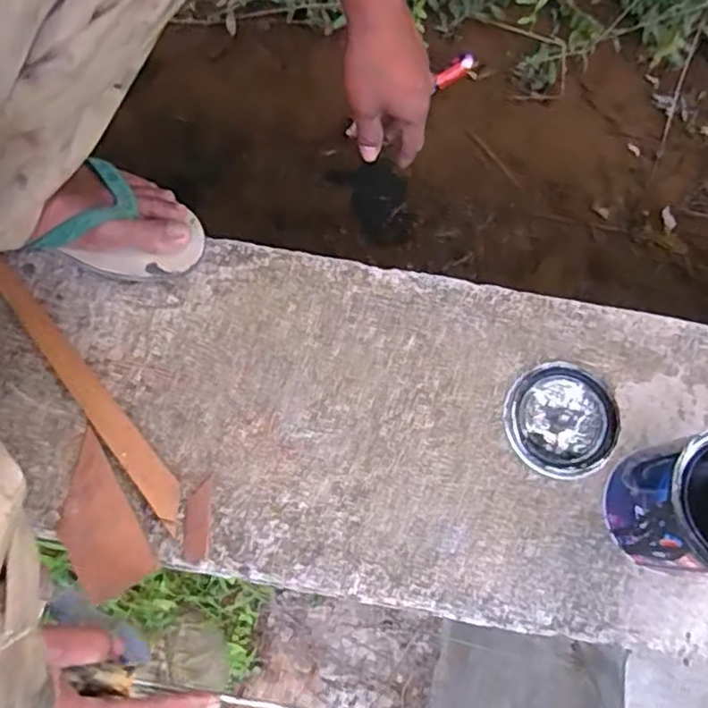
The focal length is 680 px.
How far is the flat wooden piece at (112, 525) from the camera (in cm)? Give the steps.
Endpoints: (87, 429), (154, 571)
True size: about 13.0 cm
Apparent size = sqrt((154 - 87)^2 + (571 - 429)^2) = 157 px
Depth = focal length * true size / apparent size = 680 * 13.0 / 157 = 56.3 cm
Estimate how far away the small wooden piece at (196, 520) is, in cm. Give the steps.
Endpoints: (201, 482), (196, 564)
True size: about 6.9 cm
Apparent size = sqrt((201 - 196)^2 + (564 - 482)^2) = 82 px
Depth = focal length * true size / apparent size = 680 * 6.9 / 82 = 57.2 cm
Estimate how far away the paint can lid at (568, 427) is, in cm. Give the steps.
Endpoints: (502, 420), (620, 420)
True size: about 10.6 cm
Apparent size = 620 - 502 = 118 px
Depth = focal length * true size / apparent size = 680 * 10.6 / 118 = 61.1 cm
